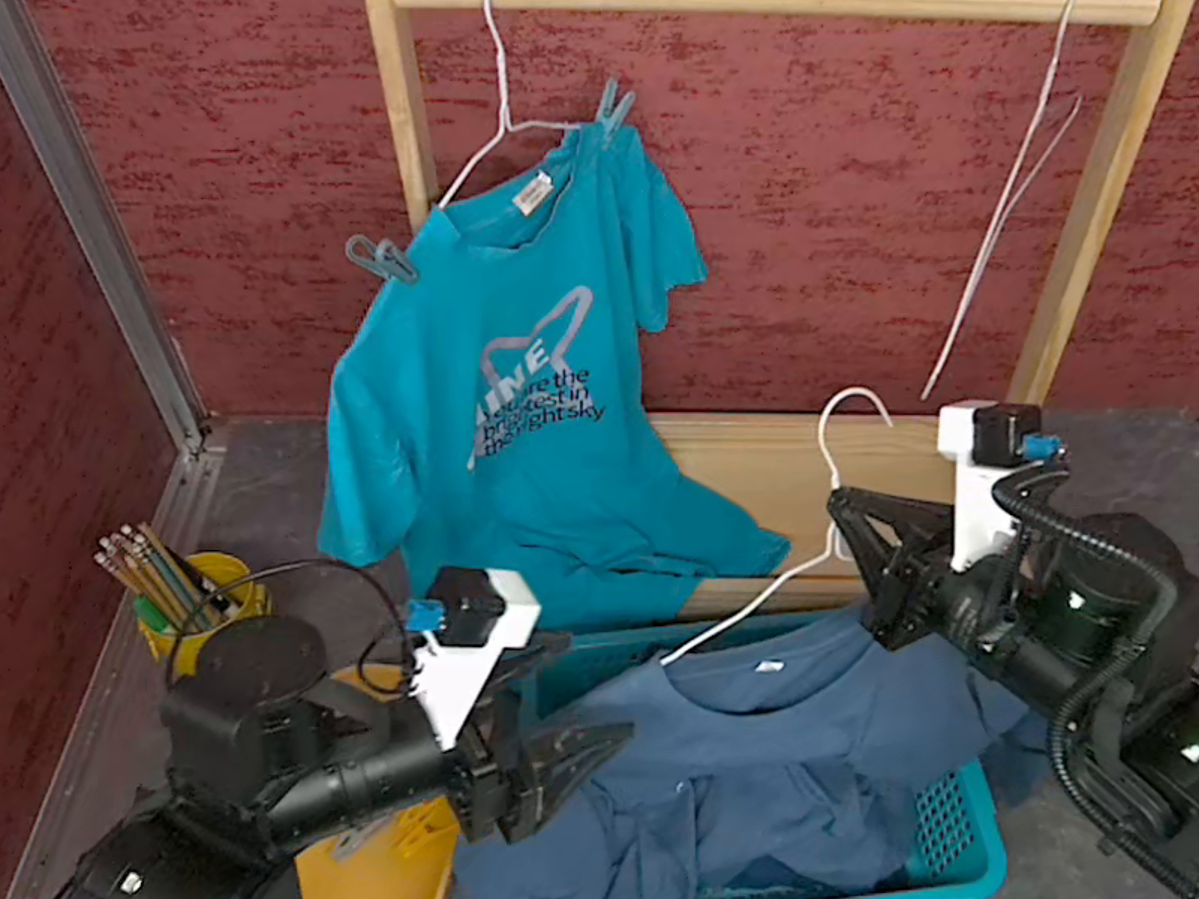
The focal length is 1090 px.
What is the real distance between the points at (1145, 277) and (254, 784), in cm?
99.2
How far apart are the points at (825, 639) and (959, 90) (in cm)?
52.9
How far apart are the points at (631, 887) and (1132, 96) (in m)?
0.674
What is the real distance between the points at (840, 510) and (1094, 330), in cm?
63.7
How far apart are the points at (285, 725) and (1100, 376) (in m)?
1.017
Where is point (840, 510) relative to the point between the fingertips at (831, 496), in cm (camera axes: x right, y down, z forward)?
0.4, 0.9, -1.0
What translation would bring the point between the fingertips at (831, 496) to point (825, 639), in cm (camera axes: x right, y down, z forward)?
0.2, 9.4, 4.1
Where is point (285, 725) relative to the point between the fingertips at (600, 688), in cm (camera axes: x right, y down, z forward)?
-13.3, -0.5, -14.7
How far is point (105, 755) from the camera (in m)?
1.002
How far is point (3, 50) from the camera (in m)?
0.899
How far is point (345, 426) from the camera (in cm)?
75.1
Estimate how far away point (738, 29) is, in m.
0.906
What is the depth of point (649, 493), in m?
1.142
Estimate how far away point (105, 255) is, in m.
1.056
